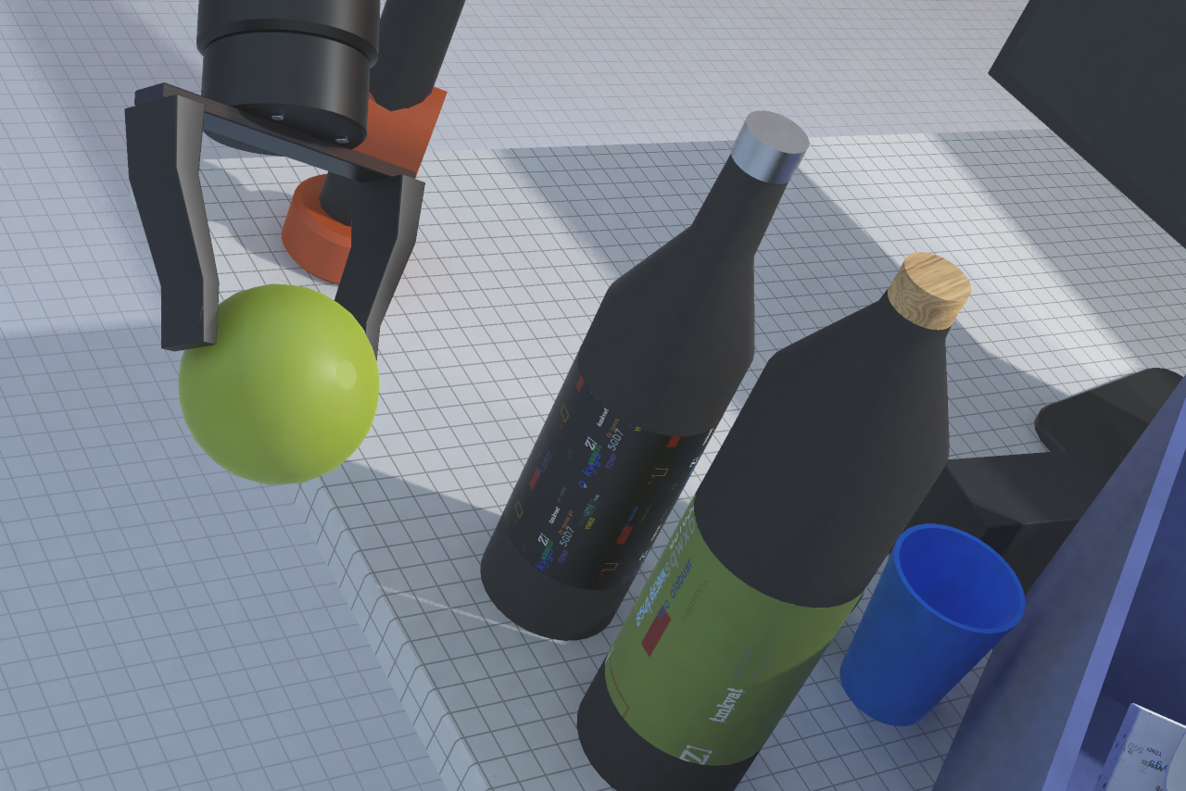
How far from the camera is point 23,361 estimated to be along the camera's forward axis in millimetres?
1971

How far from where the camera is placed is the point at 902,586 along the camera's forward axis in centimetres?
104.1

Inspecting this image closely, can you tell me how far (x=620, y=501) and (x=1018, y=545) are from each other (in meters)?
0.28

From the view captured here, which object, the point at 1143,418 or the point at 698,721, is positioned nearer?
the point at 698,721

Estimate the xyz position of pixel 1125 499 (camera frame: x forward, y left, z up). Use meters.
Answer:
(1.009, -0.260, -0.051)

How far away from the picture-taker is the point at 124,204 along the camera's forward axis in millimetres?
2195

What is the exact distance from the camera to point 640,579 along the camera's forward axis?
3.642 feet

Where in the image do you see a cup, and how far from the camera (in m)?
(919, 641), 1.047 m

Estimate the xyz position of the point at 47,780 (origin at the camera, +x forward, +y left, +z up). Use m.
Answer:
(1.640, 0.434, -0.306)

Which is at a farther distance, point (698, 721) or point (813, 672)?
point (813, 672)

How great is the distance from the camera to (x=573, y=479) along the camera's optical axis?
99.2 centimetres

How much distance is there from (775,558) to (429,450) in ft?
0.97

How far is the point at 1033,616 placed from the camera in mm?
1084

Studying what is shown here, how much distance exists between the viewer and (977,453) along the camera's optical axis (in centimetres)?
130.4

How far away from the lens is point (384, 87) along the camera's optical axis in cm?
113.0

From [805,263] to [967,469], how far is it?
0.910 ft

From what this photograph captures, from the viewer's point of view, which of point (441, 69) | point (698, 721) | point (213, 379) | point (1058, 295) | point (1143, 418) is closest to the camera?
point (213, 379)

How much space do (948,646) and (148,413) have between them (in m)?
1.12
